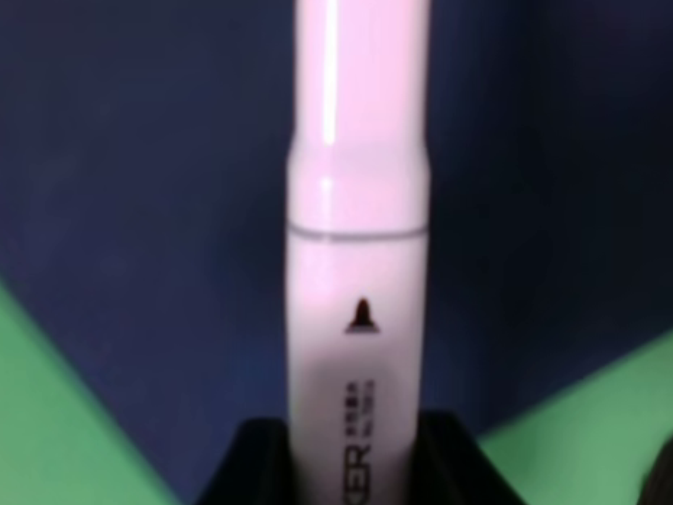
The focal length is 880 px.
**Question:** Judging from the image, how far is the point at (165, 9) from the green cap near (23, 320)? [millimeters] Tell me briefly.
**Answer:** This photo doesn't show any green cap.

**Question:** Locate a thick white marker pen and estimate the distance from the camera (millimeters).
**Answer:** (358, 278), 97 mm

